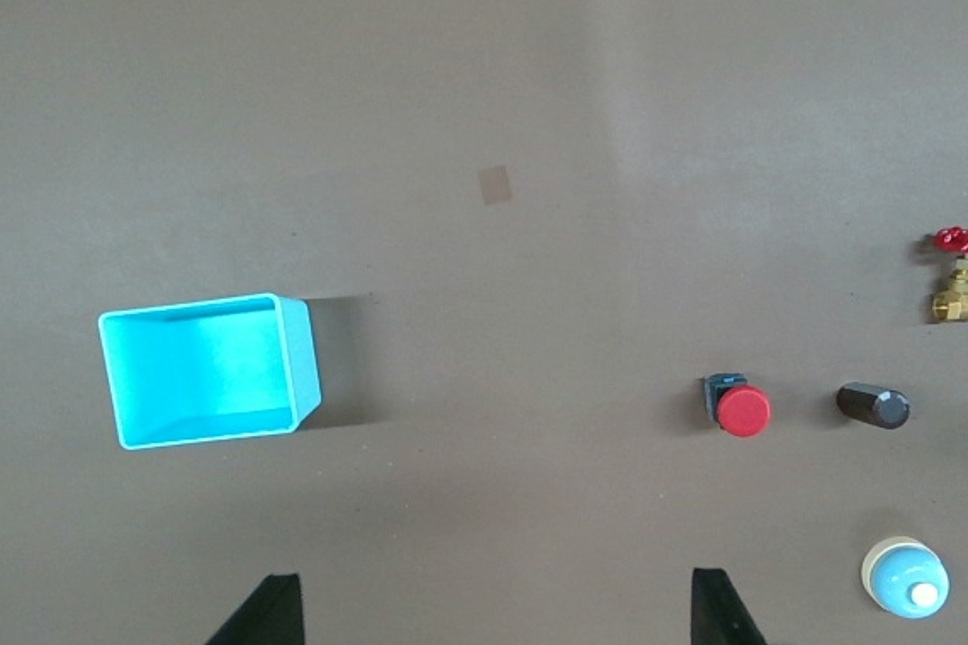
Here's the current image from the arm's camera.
width of the red button in scene: 3.8 cm
the blue bin depth: 57.3 cm
